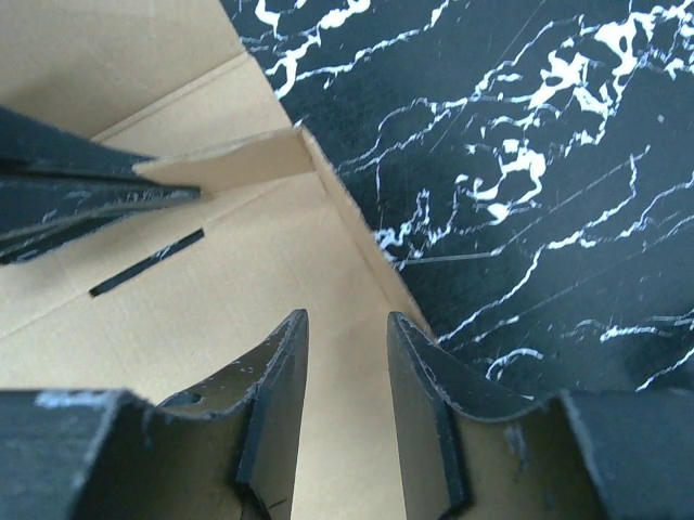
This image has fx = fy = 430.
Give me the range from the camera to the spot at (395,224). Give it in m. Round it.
The depth is 0.20 m.
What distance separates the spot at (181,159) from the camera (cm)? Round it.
It's about 15 cm away.
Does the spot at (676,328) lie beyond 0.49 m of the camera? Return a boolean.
false
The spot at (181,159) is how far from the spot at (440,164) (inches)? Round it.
5 in or so.
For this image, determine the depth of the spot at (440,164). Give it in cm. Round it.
Roughly 21 cm from the viewpoint.
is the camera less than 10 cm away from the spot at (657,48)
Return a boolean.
false
